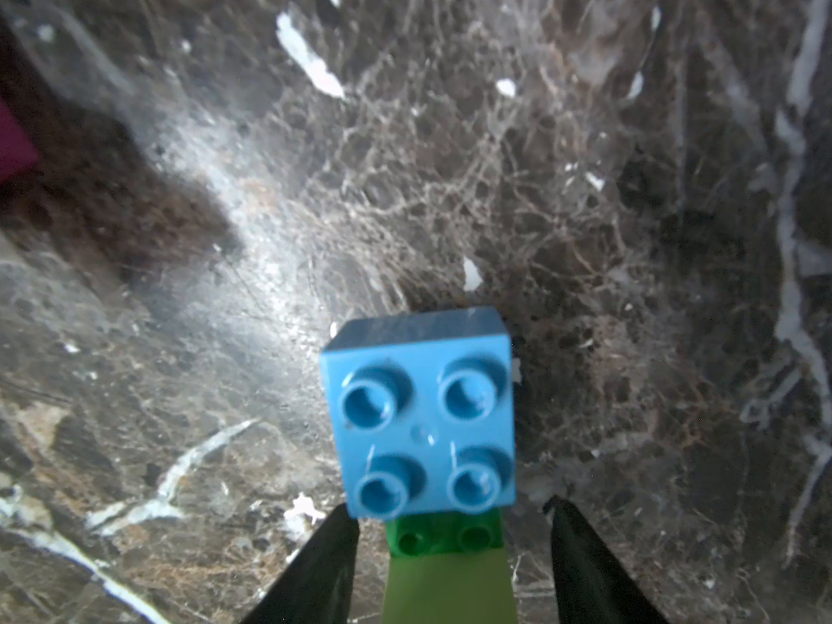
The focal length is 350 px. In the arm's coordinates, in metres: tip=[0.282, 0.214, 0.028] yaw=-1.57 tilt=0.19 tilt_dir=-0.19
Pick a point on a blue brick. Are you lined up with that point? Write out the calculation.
Blue brick: at (416, 375)
Where the gripper would land: (449, 520)
Offset right in the picture ≈ -0.007 m
Offset up in the picture ≈ 0.050 m
Picture right, in the arm's axes = (cos(yaw), sin(yaw)) = (cos(-1.57), sin(-1.57)) = (0.001, -1.000)
Picture up, in the arm's axes = (-sin(yaw), cos(yaw)) = (1.000, 0.001)
Move = offset right × picture right + offset up × picture up = -0.007 × (0.001, -1.000) + 0.050 × (1.000, 0.001) = (0.050, 0.007) m
Goal = tip + move = (0.282, 0.214) + (0.050, 0.007) = (0.332, 0.221) m
Length of the move = √(0.050² + 0.007²) = 0.050 m
Lined up (within 0.02 m)? 0.050 ≥ 0.02, so no
